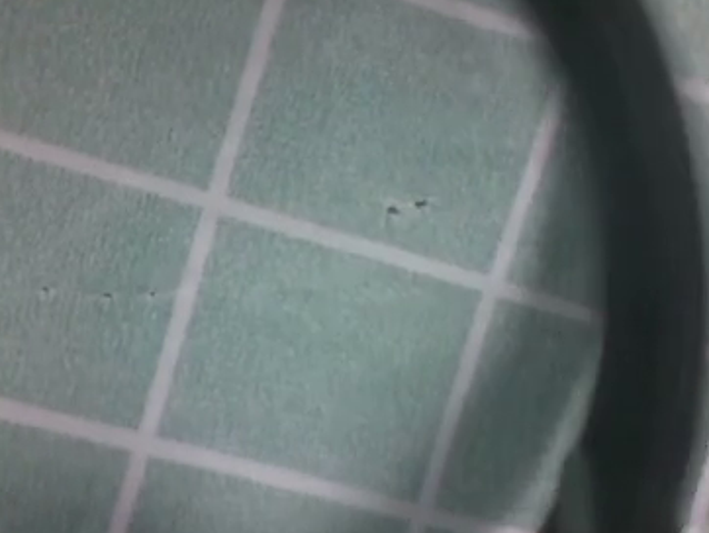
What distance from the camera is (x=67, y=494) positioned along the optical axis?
0.645 ft

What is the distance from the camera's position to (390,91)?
200 mm

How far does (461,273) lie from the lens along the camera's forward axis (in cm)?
20.6

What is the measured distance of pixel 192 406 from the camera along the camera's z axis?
0.199 metres

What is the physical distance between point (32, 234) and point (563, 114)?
9.2cm

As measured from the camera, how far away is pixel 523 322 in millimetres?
209

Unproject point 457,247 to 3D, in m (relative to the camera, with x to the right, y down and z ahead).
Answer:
(0.018, -0.003, 0.205)

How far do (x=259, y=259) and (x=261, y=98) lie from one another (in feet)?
0.087

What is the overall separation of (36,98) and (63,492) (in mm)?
65

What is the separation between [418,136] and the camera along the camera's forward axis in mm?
202

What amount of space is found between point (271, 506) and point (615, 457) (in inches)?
2.40

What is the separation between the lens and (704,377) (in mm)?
215

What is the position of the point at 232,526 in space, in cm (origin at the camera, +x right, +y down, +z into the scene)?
(-2.1, 4.5, 20.3)

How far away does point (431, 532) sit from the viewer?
0.210m

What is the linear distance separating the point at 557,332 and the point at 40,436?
0.299 ft

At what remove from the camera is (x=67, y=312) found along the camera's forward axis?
193mm

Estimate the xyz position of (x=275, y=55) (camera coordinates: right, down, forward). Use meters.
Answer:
(-0.013, -0.035, 0.195)

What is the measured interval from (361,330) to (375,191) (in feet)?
0.079
